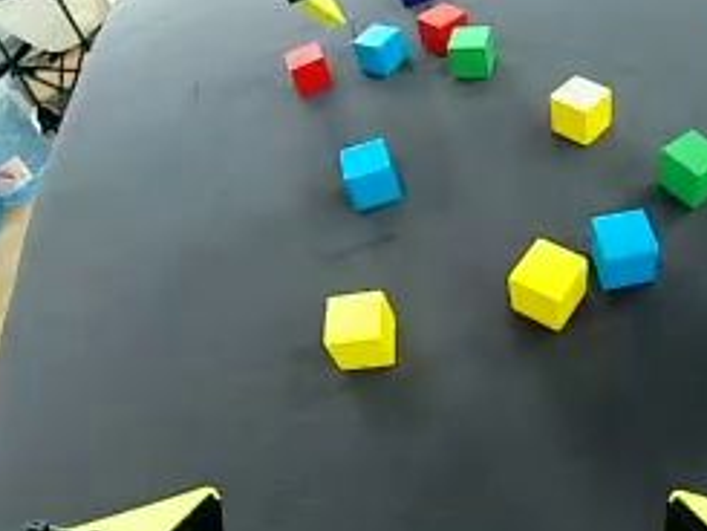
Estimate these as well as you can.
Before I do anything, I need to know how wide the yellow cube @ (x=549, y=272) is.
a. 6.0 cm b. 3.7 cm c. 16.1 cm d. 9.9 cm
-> b
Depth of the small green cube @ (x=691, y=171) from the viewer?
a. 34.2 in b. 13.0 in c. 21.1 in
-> b
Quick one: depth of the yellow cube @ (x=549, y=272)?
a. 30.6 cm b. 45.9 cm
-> a
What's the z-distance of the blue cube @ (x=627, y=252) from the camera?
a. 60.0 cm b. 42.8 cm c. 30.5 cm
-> c
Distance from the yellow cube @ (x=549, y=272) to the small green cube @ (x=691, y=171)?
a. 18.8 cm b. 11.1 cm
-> b
